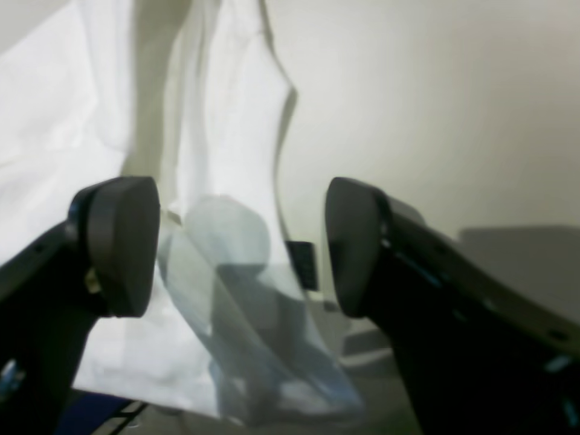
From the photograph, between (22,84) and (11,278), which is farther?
(22,84)

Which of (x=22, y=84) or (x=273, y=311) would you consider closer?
(x=273, y=311)

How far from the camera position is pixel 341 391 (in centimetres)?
12.3

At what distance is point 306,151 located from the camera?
132 millimetres

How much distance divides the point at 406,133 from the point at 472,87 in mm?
24

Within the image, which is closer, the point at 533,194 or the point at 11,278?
the point at 11,278

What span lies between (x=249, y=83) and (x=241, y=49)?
0.014m

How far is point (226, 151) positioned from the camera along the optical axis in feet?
0.460

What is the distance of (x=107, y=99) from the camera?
0.127 m

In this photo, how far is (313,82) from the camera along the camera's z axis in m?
0.128

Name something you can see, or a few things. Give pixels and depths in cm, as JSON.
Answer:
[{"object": "t-shirt", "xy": [54, 139], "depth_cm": 15.9}, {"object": "small black tag", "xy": [302, 264], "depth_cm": 13.0}]

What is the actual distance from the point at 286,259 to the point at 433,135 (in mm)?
67

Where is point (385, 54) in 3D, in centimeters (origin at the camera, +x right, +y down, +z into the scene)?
(3.3, -5.7, 12.0)

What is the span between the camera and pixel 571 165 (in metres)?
0.108

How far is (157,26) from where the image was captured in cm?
13.0

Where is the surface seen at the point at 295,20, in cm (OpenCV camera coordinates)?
(0.2, -7.5, 12.7)

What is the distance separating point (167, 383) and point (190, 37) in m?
0.156

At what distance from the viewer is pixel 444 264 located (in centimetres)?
6.7
